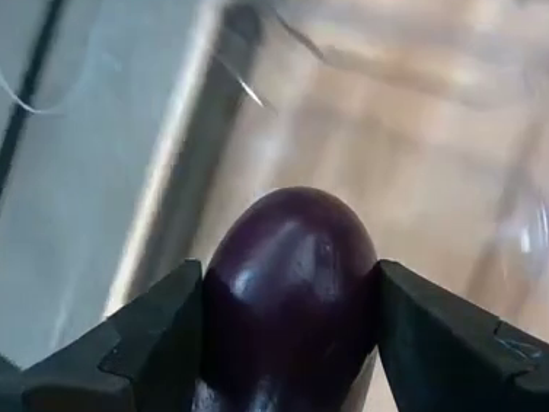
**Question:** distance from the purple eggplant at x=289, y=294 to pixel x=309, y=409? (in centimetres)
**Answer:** 2.4

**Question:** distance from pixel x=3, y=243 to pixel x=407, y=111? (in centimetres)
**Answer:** 144.0

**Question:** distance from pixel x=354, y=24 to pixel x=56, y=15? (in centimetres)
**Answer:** 137.9

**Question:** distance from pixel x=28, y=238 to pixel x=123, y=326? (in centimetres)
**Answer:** 143.4

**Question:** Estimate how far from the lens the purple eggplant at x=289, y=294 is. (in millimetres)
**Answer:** 97

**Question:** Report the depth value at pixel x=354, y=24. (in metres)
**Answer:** 0.234

